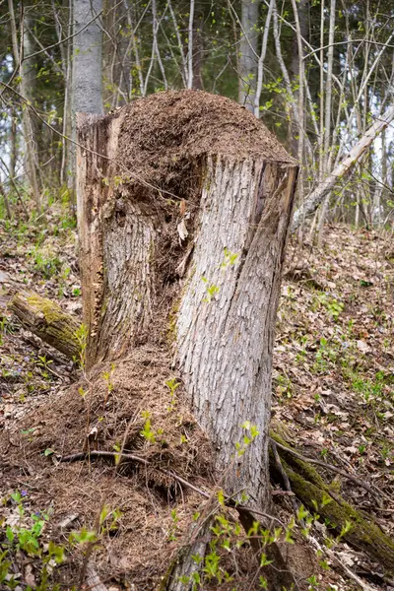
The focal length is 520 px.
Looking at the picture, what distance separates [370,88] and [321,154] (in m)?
4.21

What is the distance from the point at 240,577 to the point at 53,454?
131 cm

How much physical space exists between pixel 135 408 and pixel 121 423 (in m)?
0.12

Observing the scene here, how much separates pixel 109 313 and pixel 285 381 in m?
2.52

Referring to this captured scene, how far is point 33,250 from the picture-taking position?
666cm

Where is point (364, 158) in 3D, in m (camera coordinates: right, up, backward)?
(2.59, 2.12, -8.04)

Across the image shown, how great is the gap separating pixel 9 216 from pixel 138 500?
18.2ft

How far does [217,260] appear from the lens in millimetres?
3141

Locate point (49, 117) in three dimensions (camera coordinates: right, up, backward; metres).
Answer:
(-1.90, 2.29, -6.73)

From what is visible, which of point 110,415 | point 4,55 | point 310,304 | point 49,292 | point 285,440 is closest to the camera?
point 110,415

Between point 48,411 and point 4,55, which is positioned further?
point 4,55

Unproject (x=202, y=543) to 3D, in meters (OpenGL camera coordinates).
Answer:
(0.03, -1.18, -2.48)

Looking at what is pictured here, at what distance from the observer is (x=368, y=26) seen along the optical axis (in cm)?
960

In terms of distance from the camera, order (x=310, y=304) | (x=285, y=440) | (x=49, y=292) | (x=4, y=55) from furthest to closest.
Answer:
(x=4, y=55), (x=310, y=304), (x=49, y=292), (x=285, y=440)

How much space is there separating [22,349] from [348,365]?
3.66 meters

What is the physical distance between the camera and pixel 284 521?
3275 mm

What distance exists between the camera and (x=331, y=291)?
774 centimetres

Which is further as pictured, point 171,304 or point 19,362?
point 19,362

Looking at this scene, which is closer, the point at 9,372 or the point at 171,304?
the point at 171,304

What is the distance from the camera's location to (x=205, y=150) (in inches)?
130

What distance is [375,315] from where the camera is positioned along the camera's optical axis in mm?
7395

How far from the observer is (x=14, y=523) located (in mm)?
2645

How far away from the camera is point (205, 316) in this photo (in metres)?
3.11
